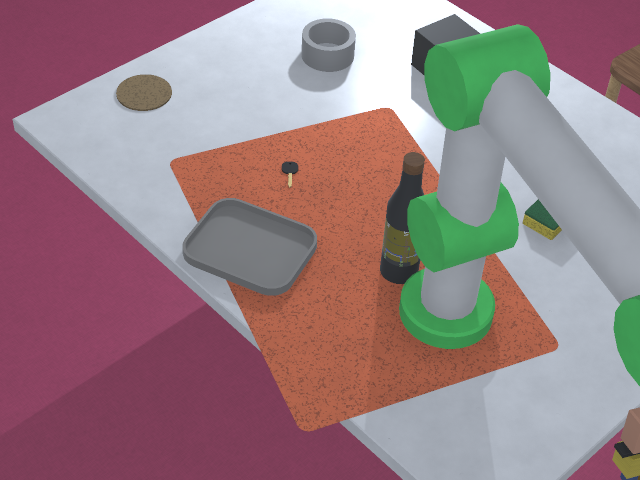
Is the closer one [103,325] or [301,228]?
[301,228]

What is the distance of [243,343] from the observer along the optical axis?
8.539ft

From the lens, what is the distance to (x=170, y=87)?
6.877ft

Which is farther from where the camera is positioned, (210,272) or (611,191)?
(210,272)

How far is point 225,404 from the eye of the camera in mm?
2487

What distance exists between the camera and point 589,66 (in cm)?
335.5

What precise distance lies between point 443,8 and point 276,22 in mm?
333

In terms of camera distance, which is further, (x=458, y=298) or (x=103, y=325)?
(x=103, y=325)

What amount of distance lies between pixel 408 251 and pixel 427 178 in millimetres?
255

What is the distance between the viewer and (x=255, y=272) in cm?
179.8

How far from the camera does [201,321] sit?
103.98 inches

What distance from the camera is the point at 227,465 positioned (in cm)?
238.3

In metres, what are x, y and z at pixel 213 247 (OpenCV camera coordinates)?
(-0.166, 0.012, 1.830)

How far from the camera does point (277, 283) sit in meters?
1.784

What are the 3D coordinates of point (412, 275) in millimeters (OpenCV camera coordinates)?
(139, 53, 1768)

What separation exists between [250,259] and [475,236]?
401 millimetres

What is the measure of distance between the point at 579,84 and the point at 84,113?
897 millimetres
